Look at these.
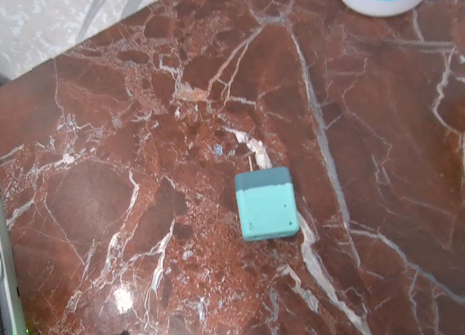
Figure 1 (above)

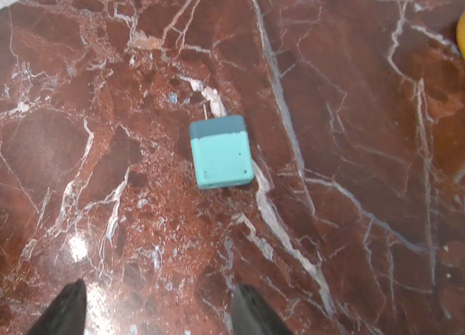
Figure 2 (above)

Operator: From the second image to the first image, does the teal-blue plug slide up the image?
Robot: No.
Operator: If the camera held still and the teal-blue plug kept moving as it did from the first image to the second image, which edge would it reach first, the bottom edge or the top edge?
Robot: The top edge.
